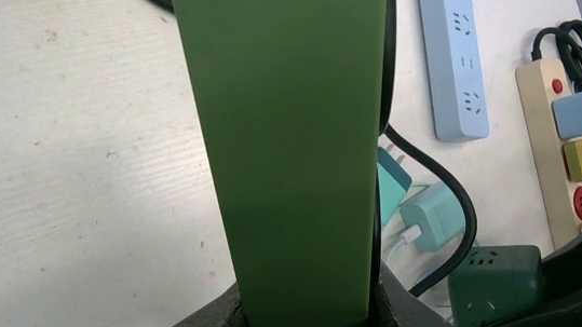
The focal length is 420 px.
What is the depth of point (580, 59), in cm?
49.5
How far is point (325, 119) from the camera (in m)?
0.067
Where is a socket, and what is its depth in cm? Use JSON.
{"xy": [455, 73], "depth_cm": 34.6}
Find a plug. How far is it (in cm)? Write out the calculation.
Position in the image: (433, 210)
Opposite edges: (418, 194), (449, 241)
Apparent size = √((449 − 418)² + (241 − 194)²) = 56 px
Actual size ≈ 4.3 cm
Depth = focal length × actual size / apparent size = 420 × 4.3 / 56 = 32.2 cm
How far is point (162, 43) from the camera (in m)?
0.250
